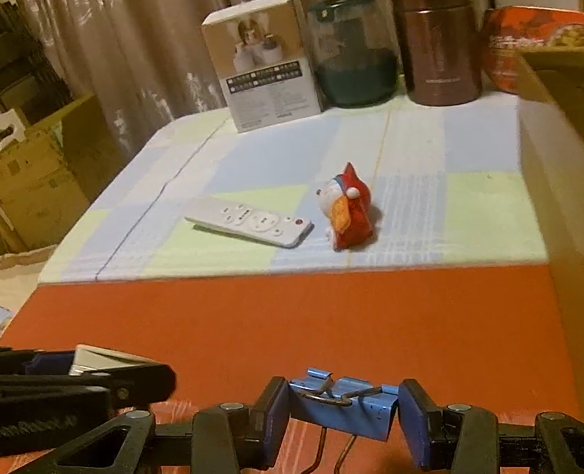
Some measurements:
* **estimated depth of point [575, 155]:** 179 mm.
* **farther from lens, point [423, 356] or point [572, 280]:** Point [423, 356].
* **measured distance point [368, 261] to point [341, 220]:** 40 mm.
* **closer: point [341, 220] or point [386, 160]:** Point [341, 220].
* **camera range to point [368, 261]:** 345 mm.
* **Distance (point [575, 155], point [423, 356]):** 157 mm.
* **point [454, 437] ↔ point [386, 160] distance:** 406 mm.
